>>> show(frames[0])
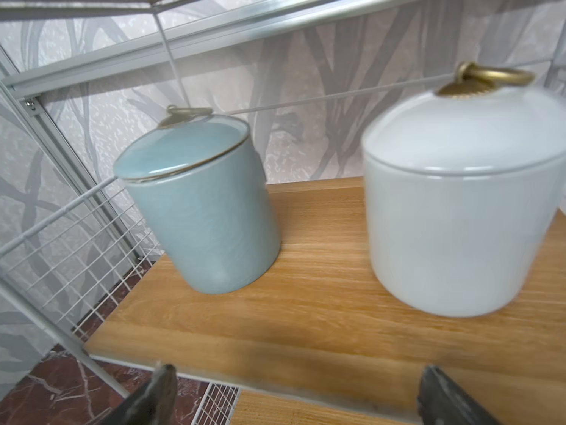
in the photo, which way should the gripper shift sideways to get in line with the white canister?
right
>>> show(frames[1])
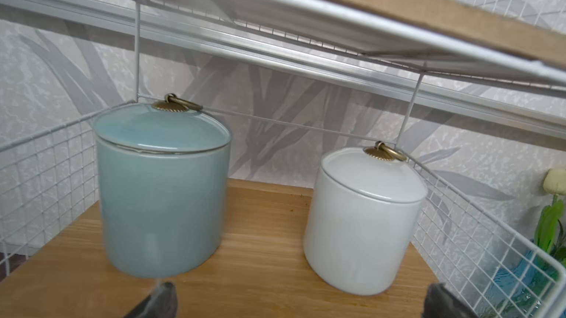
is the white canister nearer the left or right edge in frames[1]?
right
